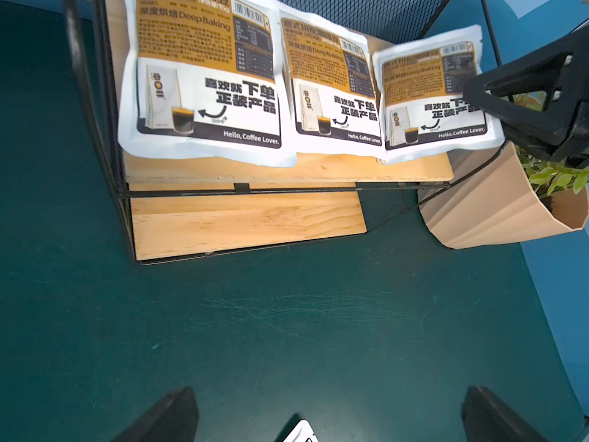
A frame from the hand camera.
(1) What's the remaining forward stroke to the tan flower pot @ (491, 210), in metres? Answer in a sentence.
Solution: Projected onto the approach axis, the distance from the fingertips to the tan flower pot @ (491, 210) comes to 0.282 metres.
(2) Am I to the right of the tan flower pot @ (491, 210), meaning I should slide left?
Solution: no
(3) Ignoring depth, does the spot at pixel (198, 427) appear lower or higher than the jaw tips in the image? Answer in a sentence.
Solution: The spot at pixel (198, 427) is lower in the image.
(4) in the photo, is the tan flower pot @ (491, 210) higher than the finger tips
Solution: Yes.
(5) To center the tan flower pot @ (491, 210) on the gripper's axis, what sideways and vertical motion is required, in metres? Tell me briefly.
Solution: Move the gripper 0.215 metres right and 0.075 metres down.
